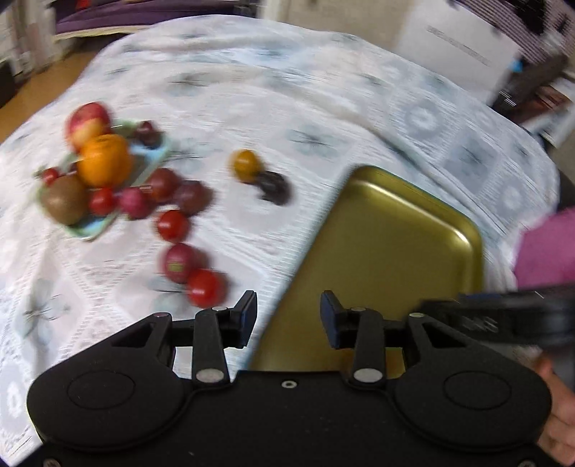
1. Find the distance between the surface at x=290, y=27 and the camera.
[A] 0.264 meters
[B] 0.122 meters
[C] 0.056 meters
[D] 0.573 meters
D
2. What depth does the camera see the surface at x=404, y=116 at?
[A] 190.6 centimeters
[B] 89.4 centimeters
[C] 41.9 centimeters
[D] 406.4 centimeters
C
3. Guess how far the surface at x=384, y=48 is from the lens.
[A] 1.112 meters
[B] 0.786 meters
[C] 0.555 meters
C
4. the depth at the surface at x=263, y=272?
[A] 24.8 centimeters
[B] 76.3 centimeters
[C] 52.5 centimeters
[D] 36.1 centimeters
A
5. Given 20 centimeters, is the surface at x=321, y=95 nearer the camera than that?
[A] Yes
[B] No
B
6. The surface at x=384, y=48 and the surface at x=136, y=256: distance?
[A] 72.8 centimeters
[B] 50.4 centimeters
A
